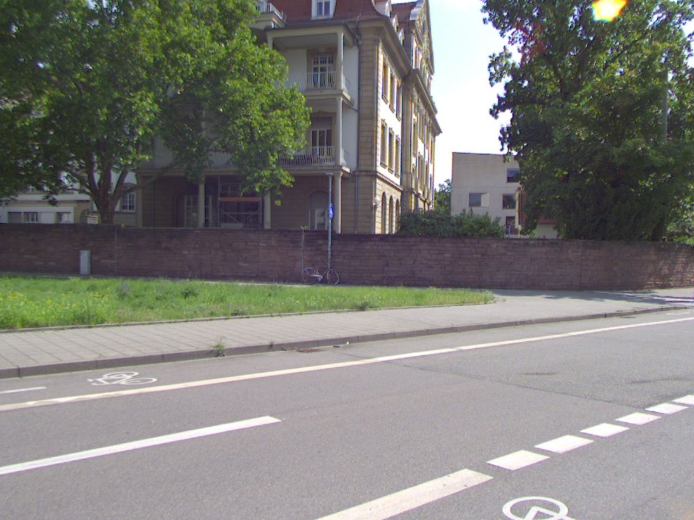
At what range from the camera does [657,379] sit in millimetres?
8264

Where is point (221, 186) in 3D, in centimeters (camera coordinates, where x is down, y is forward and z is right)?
(-475, 4204, -844)

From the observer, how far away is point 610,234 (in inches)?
1193

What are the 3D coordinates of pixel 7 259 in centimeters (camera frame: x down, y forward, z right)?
(-5, 3132, -1714)

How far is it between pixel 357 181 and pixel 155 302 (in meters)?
25.9

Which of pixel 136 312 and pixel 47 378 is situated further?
pixel 136 312

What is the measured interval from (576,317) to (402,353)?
8.90m

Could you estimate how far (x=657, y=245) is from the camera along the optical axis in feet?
105

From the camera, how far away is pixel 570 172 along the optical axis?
3763 centimetres

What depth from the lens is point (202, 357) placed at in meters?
9.67

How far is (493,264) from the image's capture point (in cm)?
2825

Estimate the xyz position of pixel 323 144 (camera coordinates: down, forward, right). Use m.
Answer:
(-6.61, 37.57, -1.40)

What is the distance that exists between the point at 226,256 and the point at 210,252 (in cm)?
81

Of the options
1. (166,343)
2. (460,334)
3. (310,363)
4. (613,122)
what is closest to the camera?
(310,363)

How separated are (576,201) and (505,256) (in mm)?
5271

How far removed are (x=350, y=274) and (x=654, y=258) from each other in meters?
15.9

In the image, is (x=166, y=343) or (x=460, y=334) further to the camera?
(x=460, y=334)

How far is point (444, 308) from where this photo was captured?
17.1m

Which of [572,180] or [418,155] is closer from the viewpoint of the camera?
[572,180]

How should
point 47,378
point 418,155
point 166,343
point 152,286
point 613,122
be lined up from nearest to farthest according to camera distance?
point 47,378, point 166,343, point 152,286, point 613,122, point 418,155

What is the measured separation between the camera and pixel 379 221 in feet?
135

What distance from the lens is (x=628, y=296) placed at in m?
25.7

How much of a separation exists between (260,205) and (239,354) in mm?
32267
